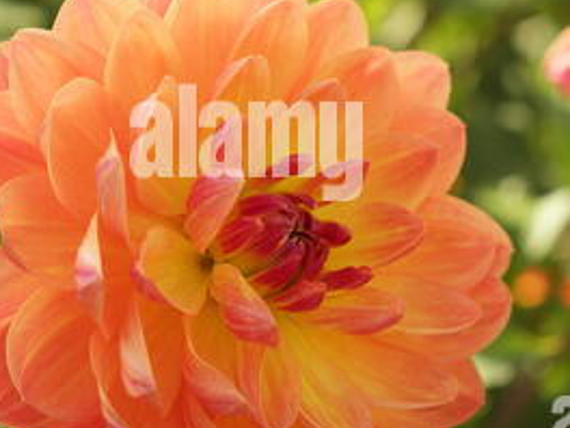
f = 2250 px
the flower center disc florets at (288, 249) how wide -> 2.5 cm.
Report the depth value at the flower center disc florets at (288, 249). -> 41.1 cm.
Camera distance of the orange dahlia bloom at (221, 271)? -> 41.5 cm.
